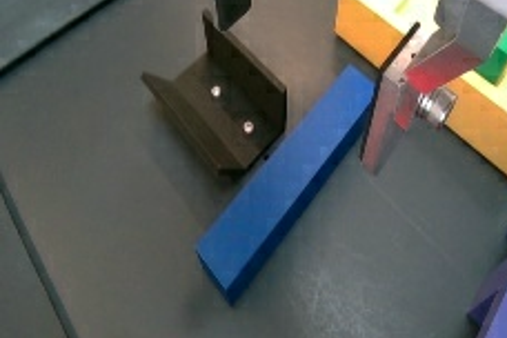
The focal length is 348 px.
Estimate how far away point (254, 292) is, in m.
0.288
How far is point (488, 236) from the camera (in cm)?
30.9
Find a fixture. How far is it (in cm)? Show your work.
Position in the image: (218, 110)
Endpoints: (187, 67), (267, 147)
Apparent span = sqrt((267 - 187)^2 + (147 - 67)^2) = 113 px
Physical span: about 11.9 cm
Distance from the camera = focal length * physical span / apparent span = 348 * 11.9 / 113 = 36.6 cm
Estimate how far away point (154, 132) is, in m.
0.357
